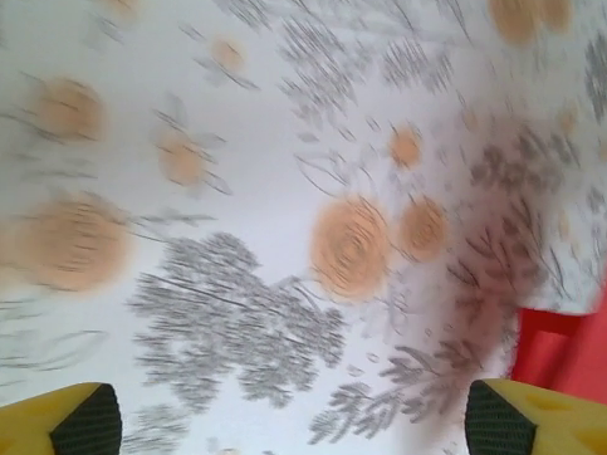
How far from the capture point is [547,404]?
0.263ft

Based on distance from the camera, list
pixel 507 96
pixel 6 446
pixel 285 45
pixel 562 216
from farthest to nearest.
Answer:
pixel 562 216, pixel 507 96, pixel 285 45, pixel 6 446

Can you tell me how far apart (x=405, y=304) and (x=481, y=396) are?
0.432 feet

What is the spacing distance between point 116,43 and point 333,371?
0.143 metres

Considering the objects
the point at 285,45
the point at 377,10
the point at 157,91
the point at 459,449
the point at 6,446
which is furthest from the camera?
the point at 459,449

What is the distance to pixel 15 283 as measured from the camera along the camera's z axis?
0.134 meters

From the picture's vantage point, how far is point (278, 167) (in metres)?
0.183

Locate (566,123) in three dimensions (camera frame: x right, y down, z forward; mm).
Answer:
(157, -62, 296)

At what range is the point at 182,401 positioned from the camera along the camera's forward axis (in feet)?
0.529

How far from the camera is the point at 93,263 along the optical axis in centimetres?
14.6

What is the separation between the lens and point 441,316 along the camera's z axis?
9.16 inches

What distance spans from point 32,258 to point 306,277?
0.095 meters

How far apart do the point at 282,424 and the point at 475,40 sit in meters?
0.204

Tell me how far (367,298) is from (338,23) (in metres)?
0.114

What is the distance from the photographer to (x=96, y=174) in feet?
0.479

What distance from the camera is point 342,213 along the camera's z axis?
0.655ft

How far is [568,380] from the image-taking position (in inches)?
7.66

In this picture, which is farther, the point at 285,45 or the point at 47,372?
the point at 285,45

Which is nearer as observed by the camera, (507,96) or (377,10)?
(377,10)

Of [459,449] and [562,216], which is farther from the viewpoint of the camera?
[562,216]

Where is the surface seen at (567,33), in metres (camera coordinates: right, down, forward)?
(0.159, -0.117, 0.298)

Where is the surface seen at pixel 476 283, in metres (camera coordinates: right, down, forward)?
(0.086, 0.028, 0.247)

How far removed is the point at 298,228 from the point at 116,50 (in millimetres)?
88
